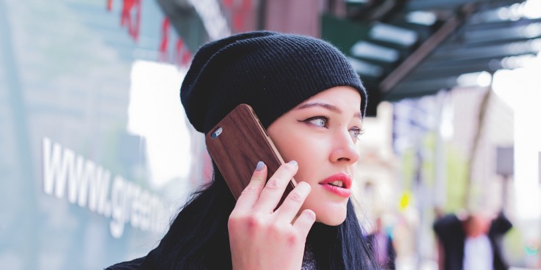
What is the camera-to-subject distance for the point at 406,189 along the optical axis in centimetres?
4848

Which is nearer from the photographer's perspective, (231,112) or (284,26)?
(231,112)

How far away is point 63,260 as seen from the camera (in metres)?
2.58

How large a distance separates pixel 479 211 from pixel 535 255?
41941 mm

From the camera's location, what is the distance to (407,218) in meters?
33.2

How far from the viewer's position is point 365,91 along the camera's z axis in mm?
2004

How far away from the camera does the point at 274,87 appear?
6.13ft

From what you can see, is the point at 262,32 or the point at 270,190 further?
the point at 262,32

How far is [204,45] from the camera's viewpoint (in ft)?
6.78

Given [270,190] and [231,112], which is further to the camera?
[231,112]

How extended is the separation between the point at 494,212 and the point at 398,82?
4.40m

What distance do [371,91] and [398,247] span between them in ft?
30.3

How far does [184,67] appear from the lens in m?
5.01

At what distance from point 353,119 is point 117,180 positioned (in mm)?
1720

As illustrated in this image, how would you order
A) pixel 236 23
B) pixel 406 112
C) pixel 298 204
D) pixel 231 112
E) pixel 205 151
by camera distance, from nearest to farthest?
pixel 298 204 → pixel 231 112 → pixel 205 151 → pixel 236 23 → pixel 406 112

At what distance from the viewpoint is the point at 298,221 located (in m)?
1.50

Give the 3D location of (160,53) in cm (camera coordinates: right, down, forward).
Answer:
(-66, -49, 414)

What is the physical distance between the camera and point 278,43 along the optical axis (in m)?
1.93

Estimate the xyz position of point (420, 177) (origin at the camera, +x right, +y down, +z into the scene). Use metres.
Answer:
(8.11, 2.27, 37.41)

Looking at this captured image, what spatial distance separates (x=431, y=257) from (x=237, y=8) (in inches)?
1750

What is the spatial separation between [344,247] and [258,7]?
6.40 metres

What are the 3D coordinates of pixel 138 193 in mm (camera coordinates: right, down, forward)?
(-714, 317, 3731)

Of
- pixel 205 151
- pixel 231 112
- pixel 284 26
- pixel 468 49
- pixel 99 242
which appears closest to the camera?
pixel 231 112
